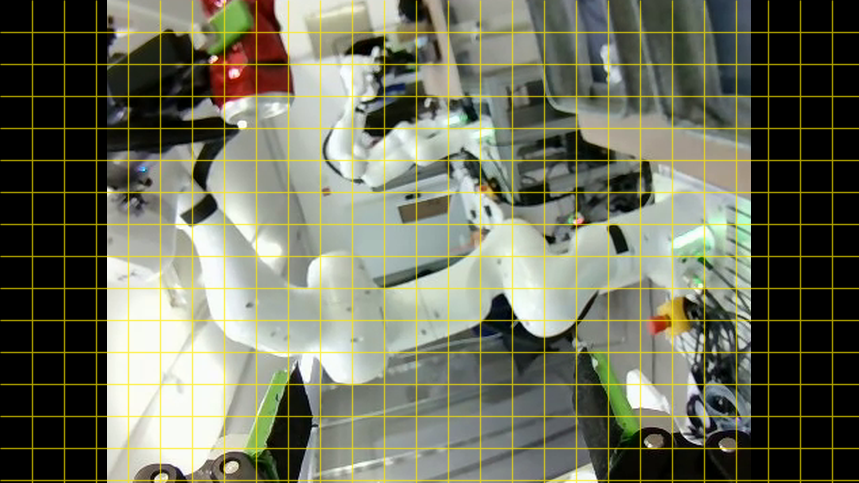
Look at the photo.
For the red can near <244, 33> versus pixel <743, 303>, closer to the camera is the red can near <244, 33>.
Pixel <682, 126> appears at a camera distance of 48.7 centimetres.
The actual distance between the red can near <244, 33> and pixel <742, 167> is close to 53.1 centimetres.
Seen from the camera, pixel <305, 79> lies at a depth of 557.5 centimetres.
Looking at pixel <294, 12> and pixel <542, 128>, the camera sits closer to pixel <542, 128>.
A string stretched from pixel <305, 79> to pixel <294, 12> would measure 85.1 centimetres.
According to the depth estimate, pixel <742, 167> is 49.6 centimetres from the camera.
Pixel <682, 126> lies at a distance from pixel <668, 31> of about 11.2 centimetres.
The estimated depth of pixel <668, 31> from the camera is 48.3 centimetres.
